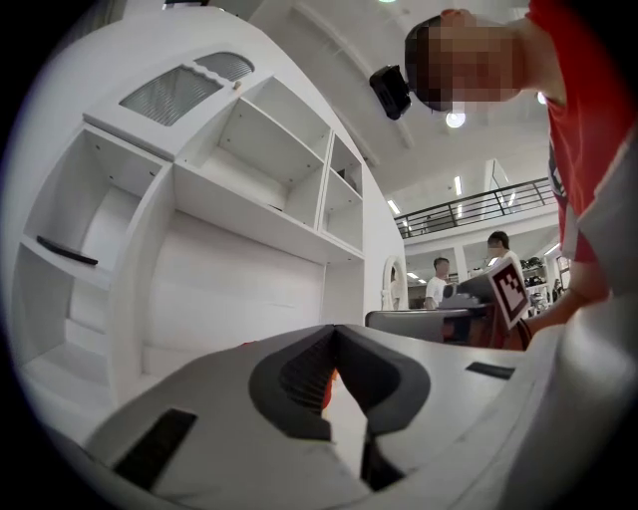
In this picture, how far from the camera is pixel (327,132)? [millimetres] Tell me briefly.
Pixel (327,132) has a depth from the camera of 611 millimetres.
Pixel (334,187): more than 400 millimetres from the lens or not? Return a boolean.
True
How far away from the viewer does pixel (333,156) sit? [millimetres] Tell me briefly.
Pixel (333,156) lies at roughly 747 millimetres from the camera.
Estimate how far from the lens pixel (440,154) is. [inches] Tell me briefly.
The depth of pixel (440,154) is 92.6 inches.
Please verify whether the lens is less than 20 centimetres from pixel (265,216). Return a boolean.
False
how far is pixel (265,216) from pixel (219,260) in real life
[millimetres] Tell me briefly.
The vector from pixel (219,260) to pixel (265,216) has a length of 225 millimetres.
